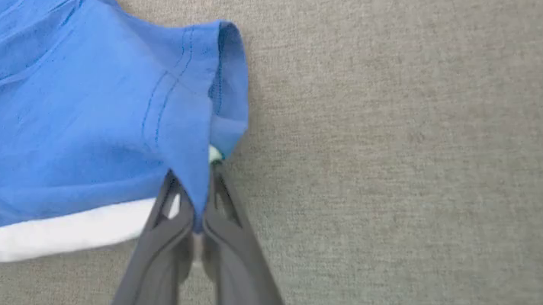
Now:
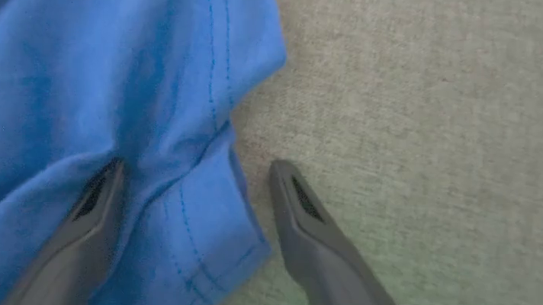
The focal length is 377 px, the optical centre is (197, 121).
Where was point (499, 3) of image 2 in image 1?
out of view
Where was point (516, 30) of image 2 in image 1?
out of view
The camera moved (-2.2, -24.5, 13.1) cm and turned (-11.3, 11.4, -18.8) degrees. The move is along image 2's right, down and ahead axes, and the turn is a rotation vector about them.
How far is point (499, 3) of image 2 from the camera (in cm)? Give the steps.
Match in image 1: out of view, so can't triangulate
Depth by eye ≈ 13.6 cm
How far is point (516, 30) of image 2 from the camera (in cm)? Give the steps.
Match in image 1: out of view, so can't triangulate
Depth by eye ≈ 13.1 cm
